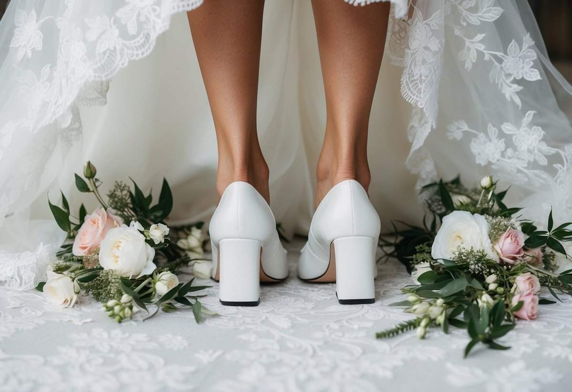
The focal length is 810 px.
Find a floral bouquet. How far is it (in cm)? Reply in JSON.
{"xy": [125, 252], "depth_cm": 96.8}
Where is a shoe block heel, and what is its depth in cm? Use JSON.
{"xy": [354, 269], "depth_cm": 96.8}
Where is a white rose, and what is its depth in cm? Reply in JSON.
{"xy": [462, 235], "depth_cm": 99.5}
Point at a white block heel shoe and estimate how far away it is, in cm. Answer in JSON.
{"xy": [343, 243], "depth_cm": 96.9}
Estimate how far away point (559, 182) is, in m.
1.169
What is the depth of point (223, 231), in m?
0.962
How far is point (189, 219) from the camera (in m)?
1.331
